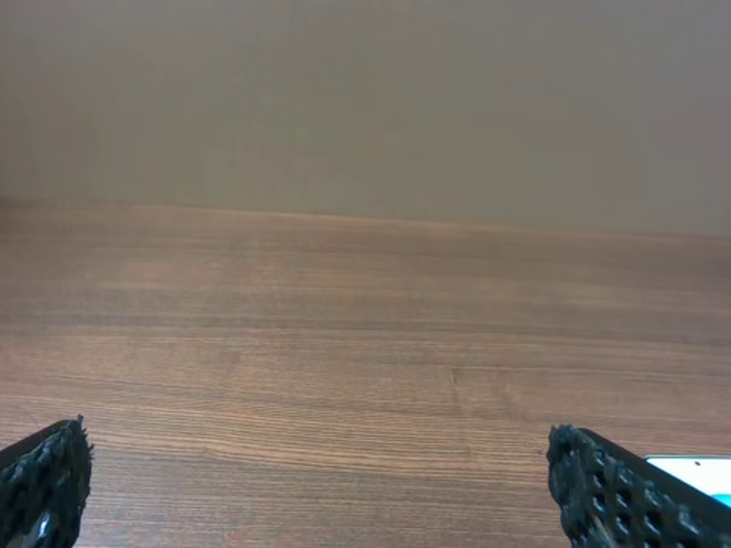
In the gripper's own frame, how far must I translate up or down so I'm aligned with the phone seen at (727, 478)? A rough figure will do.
You'd move 17 cm down.
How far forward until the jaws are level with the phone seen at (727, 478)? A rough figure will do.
The phone seen at (727, 478) is 14 cm ahead.
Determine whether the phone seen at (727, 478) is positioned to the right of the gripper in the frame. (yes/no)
Yes.
